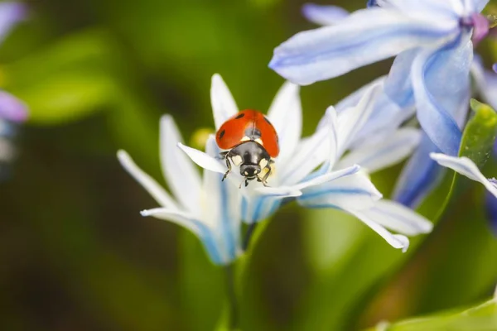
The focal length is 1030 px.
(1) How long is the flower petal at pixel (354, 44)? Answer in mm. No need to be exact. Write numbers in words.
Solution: sixteen millimetres
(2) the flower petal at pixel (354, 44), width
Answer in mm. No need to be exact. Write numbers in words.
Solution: four millimetres
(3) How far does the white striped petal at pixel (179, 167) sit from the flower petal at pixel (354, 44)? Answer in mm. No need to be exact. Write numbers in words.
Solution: twenty-one millimetres
